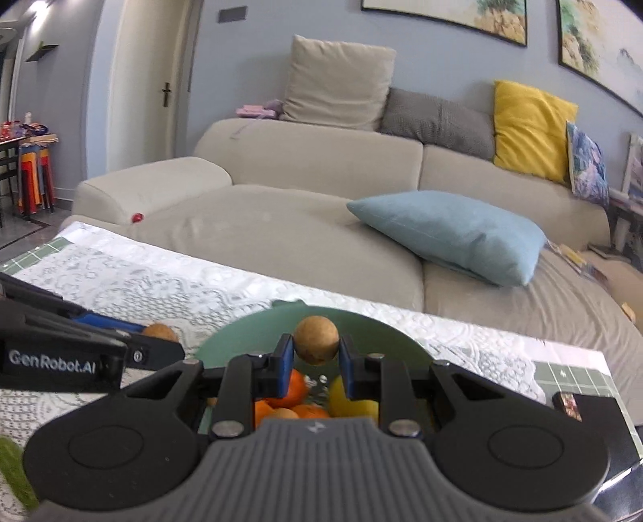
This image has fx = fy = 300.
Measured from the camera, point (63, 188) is 72.7 inches away.
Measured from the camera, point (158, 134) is 95.9 inches away.
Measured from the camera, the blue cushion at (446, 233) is 22.8 inches away.
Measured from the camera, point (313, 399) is 11.0 inches away.
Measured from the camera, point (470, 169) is 40.0 inches away.
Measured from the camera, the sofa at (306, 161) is 44.9 inches away.
